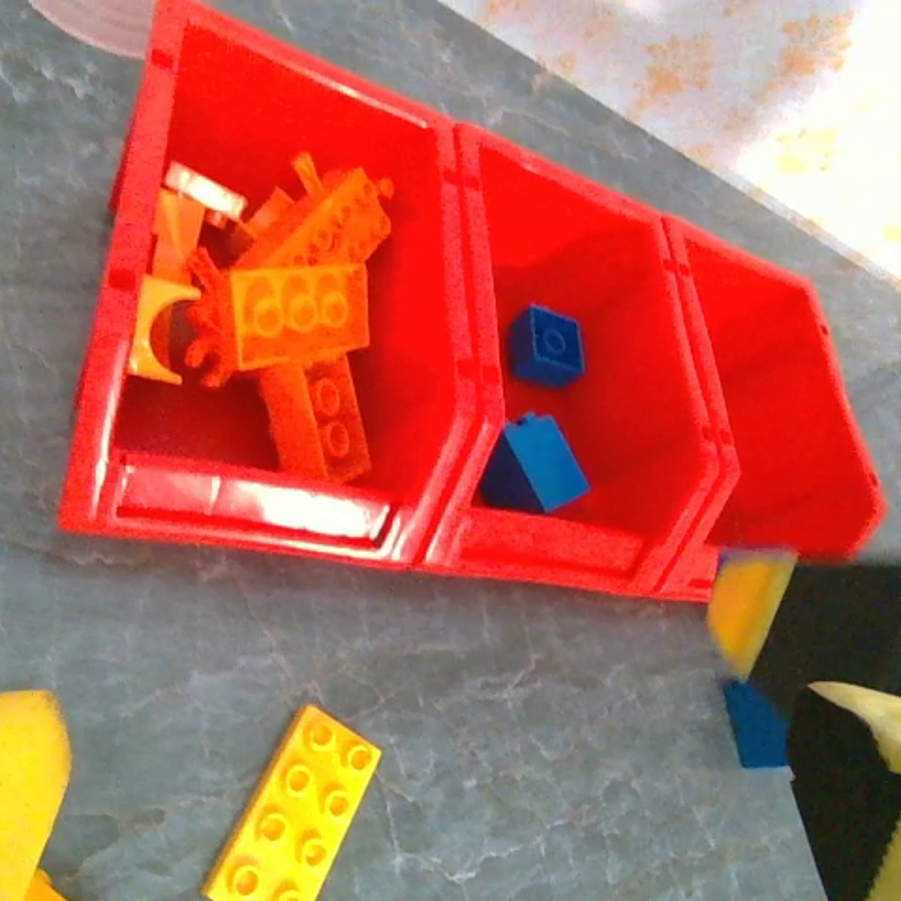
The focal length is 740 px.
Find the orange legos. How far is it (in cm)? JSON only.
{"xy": [291, 310], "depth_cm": 26.1}
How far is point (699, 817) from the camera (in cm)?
33.0
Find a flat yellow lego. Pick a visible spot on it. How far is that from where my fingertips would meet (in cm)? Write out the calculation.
Where the fingertips would meet: at (422, 725), depth: about 9.4 cm
Flat yellow lego: at (295, 811), depth: about 23.8 cm
Forward = object depth - fingertip depth = 23.8 - 9.4 = 14.4 cm
Right of the fingertips: about -3.9 cm
Down from the fingertips: about 8.2 cm
Distance = sqrt(forward^2 + right^2 + down^2) = sqrt(14.4^2 + (-3.9)^2 + 8.2^2) = 17.0 cm
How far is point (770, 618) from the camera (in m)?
0.20
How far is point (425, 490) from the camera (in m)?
0.26
